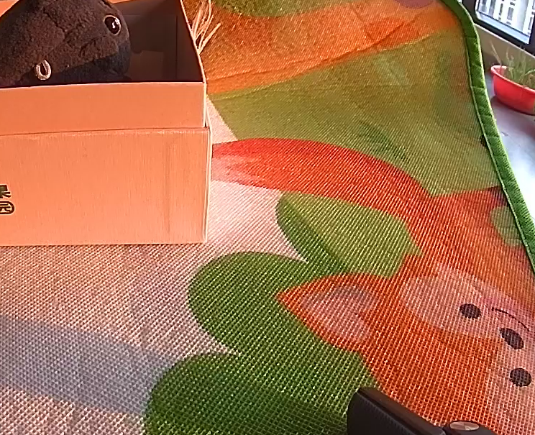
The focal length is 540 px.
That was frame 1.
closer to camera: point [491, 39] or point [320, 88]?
Point [320, 88]
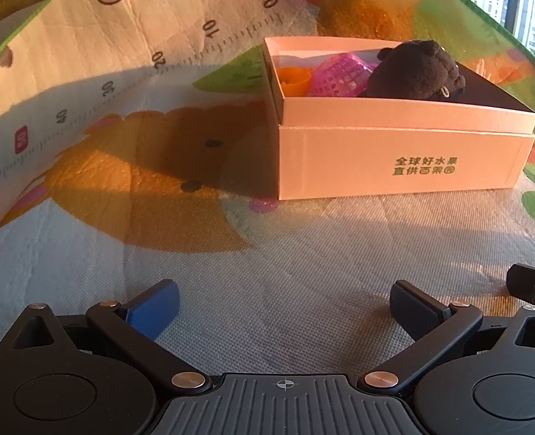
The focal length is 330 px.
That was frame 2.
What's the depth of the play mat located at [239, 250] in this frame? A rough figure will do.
177 mm
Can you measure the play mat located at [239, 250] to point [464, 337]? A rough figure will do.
126 mm
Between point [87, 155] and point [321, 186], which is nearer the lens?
Point [321, 186]
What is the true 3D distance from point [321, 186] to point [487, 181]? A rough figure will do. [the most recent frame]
131 mm
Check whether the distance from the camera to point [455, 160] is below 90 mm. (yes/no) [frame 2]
No
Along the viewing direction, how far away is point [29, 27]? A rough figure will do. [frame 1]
204 mm
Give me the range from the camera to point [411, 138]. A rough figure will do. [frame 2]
178 mm
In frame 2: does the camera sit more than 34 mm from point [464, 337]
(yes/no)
Yes
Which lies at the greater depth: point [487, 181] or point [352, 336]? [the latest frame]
Point [487, 181]
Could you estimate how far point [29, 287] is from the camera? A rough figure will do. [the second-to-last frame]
179 mm
